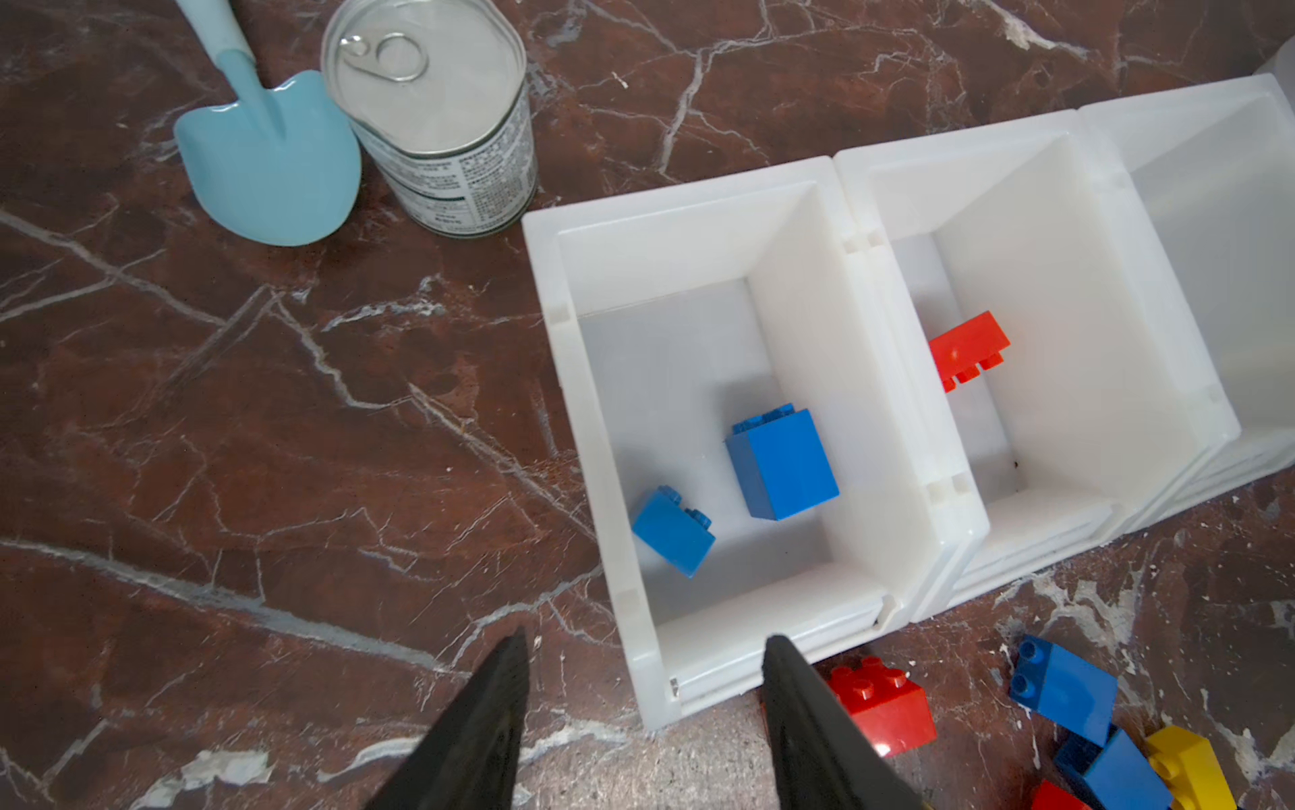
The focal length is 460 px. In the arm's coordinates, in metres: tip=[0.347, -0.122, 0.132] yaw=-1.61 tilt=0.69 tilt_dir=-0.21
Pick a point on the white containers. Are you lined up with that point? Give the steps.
White containers: at (700, 203)
Spot straight below the gripper: (620, 616)
Offset right in the picture ~ 0.028 m
Offset up in the picture ~ 0.130 m
Picture right, in the arm's axes = (cos(yaw), sin(yaw)) = (cos(-1.61), sin(-1.61)) = (-0.039, -0.999)
Picture up, in the arm's axes = (-sin(yaw), cos(yaw)) = (0.999, -0.039)
Move = offset right * picture right + offset up * picture up = 0.028 * (-0.039, -0.999) + 0.130 * (0.999, -0.039) = (0.129, -0.033) m
Target = tip + move = (0.347, -0.122) + (0.129, -0.033) = (0.476, -0.155) m
Distance to move = sqrt(0.129**2 + (-0.033)**2) = 0.133 m
Lined up (within 0.02 m)? 0.133 >= 0.02, so no
